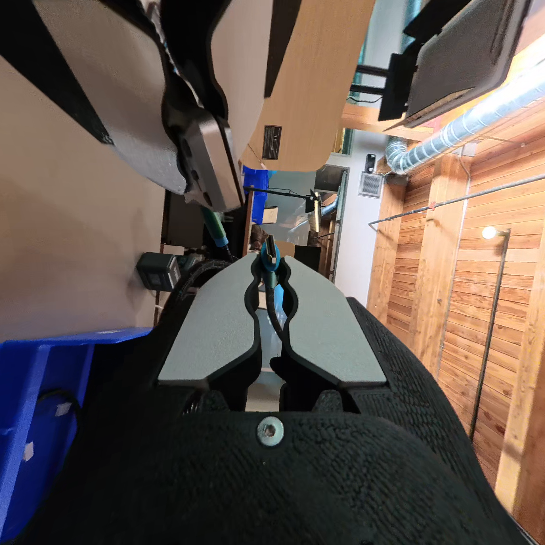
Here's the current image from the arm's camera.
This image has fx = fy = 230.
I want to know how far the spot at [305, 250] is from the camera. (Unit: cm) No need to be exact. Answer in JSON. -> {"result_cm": 175}
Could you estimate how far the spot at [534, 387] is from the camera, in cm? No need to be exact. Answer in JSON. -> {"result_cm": 169}
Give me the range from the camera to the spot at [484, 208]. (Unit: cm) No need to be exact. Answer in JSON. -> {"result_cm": 258}
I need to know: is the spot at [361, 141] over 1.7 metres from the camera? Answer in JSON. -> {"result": true}
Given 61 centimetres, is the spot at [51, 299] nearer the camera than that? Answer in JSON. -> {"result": true}
